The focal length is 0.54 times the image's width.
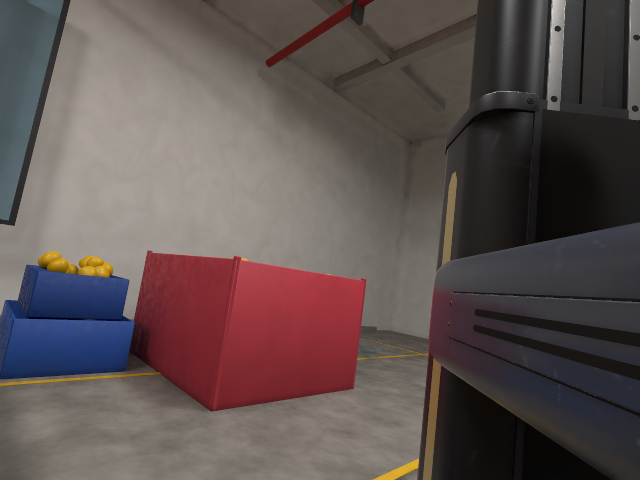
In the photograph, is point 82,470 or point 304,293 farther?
point 304,293

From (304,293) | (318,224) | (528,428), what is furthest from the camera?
(318,224)

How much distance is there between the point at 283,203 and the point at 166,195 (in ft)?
6.469

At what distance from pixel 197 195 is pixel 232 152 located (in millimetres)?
898

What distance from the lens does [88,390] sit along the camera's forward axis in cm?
213.5

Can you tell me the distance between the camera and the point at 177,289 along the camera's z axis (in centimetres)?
269.2

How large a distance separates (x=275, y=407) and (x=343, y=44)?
17.590ft

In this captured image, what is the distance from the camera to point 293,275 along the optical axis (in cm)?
249.0

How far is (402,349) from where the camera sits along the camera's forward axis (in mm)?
5491

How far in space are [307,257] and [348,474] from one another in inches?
195.73

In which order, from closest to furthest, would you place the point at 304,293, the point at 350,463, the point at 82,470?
the point at 82,470, the point at 350,463, the point at 304,293

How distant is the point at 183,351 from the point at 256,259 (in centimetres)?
330.6

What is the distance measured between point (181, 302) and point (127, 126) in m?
2.929

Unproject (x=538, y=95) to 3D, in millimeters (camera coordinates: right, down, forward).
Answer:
(168, -111, 273)

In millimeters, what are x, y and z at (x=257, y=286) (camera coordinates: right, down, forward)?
(-403, 299, 2281)

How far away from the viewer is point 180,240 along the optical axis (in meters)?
4.854

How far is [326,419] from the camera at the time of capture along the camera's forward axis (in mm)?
2188

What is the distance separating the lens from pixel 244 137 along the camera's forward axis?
5.554 m

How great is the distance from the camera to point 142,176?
4.515m

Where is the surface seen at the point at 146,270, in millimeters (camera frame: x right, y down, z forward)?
(-1587, 279, 3241)

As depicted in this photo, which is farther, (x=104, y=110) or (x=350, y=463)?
(x=104, y=110)

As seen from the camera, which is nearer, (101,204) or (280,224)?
(101,204)

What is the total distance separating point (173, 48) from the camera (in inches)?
188.42
